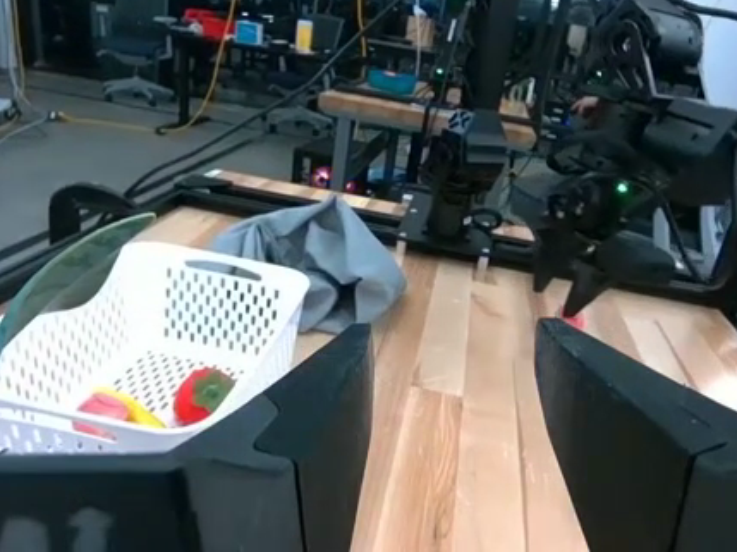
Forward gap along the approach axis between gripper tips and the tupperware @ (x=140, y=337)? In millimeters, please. 297
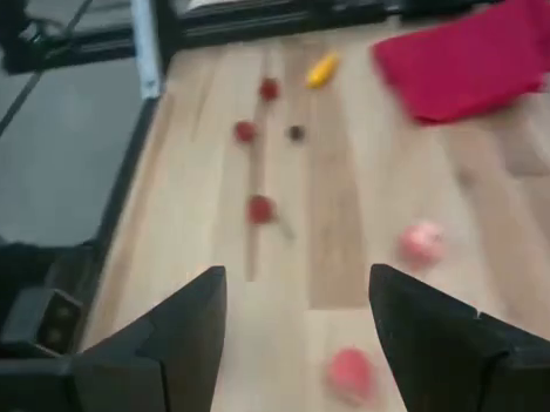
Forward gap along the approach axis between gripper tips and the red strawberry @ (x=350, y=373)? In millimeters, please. 93
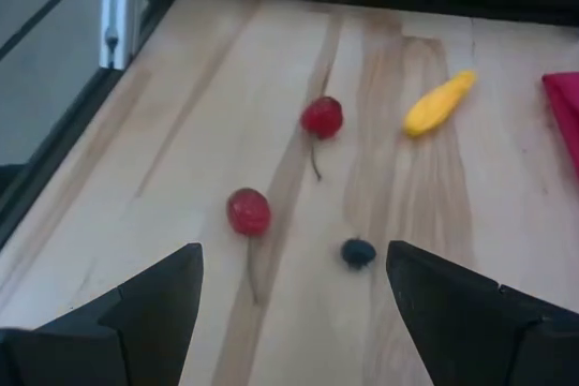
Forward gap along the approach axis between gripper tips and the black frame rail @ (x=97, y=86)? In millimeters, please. 158
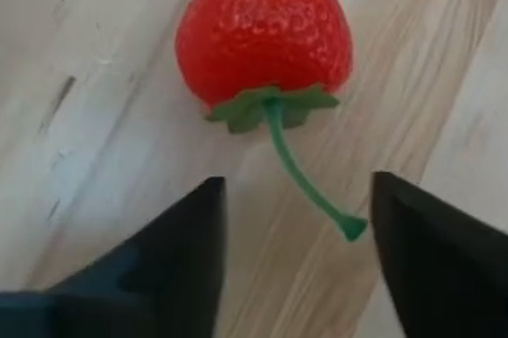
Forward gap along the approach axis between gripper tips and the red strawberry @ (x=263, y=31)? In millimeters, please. 6
